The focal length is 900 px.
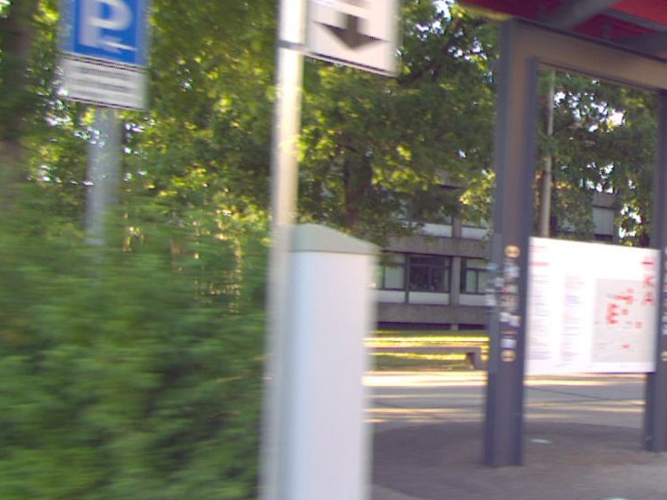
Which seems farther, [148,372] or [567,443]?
[567,443]

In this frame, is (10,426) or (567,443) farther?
(567,443)

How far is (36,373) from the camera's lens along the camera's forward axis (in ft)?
16.2

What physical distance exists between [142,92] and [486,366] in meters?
3.85

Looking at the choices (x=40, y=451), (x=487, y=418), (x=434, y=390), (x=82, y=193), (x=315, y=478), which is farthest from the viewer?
(x=82, y=193)

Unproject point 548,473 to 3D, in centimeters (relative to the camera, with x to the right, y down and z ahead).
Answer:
(181, 181, 734)

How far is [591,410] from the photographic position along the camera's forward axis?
36.9 ft

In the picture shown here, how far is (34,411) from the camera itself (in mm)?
4579

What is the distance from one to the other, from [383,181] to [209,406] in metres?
13.1

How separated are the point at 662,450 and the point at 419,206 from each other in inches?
496

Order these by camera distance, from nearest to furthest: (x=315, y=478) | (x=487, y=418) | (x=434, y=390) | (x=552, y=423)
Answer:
(x=315, y=478) → (x=487, y=418) → (x=552, y=423) → (x=434, y=390)

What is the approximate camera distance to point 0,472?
15.5 ft

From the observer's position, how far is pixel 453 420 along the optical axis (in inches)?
401

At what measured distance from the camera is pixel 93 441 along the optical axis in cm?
480

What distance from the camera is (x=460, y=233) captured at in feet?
167

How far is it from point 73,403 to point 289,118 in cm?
185

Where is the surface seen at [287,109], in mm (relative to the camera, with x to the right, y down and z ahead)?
(-187, -613, 4323)

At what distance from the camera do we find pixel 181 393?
4787 millimetres

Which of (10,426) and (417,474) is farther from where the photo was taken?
(417,474)

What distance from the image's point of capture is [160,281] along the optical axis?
5.03 m

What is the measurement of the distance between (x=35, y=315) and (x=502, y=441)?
14.1 ft

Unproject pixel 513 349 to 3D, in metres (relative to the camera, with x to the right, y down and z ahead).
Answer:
(1.62, 0.86, 7.95)

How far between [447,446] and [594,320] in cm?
183
